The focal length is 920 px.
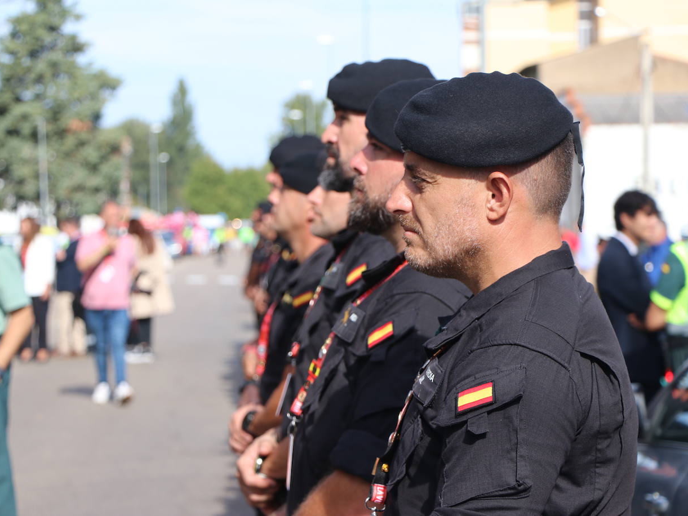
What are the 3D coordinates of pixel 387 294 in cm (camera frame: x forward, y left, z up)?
(243, -11, -10)

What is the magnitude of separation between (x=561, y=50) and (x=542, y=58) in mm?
4463

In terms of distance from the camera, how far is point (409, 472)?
1.74m

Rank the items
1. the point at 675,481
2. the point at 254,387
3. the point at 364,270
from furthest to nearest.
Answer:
the point at 254,387 → the point at 675,481 → the point at 364,270

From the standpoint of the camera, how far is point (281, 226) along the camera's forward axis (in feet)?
16.0

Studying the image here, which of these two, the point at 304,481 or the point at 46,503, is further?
the point at 46,503

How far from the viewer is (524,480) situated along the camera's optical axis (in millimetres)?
1500

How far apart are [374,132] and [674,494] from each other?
180 cm

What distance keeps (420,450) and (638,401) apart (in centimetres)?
237

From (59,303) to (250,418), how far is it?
34.4 feet

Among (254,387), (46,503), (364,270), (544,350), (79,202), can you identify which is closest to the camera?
(544,350)

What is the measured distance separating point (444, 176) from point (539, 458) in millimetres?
559

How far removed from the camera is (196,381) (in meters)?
11.6

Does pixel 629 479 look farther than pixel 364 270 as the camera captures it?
No

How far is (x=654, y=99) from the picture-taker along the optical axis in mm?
33815

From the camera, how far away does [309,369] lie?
2.99m

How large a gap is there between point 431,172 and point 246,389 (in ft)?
9.64

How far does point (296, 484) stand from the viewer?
2.84 meters

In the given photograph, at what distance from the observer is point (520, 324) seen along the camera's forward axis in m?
1.60

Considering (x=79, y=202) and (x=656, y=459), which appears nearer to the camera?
(x=656, y=459)

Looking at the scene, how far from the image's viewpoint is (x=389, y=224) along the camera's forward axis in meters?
2.70

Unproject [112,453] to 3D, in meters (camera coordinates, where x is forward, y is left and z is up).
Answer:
(7.82, 1.95, -1.65)

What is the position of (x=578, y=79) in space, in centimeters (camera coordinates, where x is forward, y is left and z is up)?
(3622, -923, 703)
